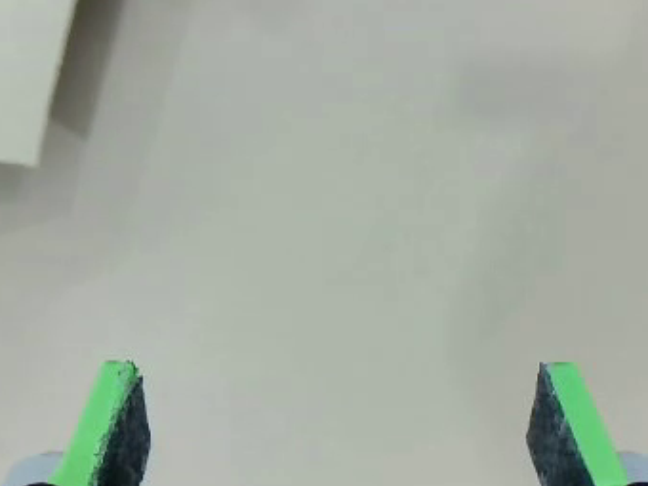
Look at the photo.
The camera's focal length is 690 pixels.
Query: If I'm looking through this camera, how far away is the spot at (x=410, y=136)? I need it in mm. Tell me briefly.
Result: The estimated depth of the spot at (x=410, y=136) from the camera is 336 mm.
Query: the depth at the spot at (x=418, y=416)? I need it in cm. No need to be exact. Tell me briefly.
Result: The distance between the lens and the spot at (x=418, y=416) is 36 cm.
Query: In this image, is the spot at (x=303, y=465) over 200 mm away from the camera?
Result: yes
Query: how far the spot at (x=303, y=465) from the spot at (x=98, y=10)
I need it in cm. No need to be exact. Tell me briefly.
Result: The straight-line distance between the spot at (x=303, y=465) and the spot at (x=98, y=10) is 27 cm.
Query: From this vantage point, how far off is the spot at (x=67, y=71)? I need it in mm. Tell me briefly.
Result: Seen from the camera, the spot at (x=67, y=71) lies at a depth of 352 mm.
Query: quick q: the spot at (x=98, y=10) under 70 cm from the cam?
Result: yes
